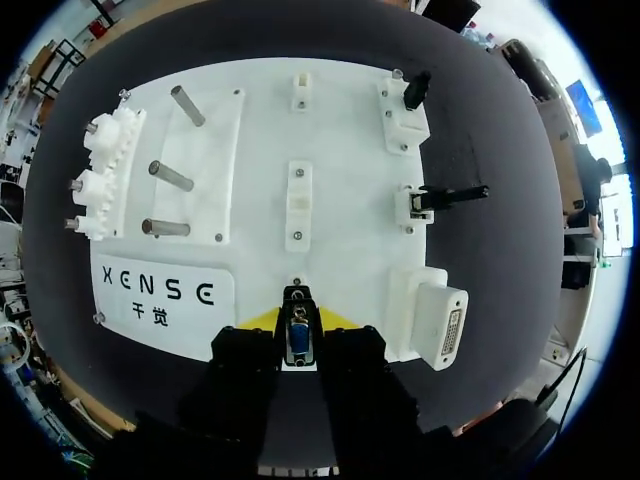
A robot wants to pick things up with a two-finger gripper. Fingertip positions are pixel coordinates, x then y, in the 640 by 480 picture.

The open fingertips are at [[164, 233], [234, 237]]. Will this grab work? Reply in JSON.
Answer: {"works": false, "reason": "off_balance"}

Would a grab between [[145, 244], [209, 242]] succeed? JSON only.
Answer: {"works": false, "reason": "off_balance"}

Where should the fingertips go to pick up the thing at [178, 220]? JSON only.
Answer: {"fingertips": [[136, 179], [239, 201]]}

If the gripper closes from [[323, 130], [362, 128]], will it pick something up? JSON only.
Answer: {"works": false, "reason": "misses"}

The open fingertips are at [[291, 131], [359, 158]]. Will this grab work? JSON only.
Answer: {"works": false, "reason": "misses"}

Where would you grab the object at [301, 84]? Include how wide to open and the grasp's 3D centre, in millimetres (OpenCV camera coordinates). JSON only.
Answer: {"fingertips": [[279, 89], [324, 91]], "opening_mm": 34, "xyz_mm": [-5, -109, 134]}

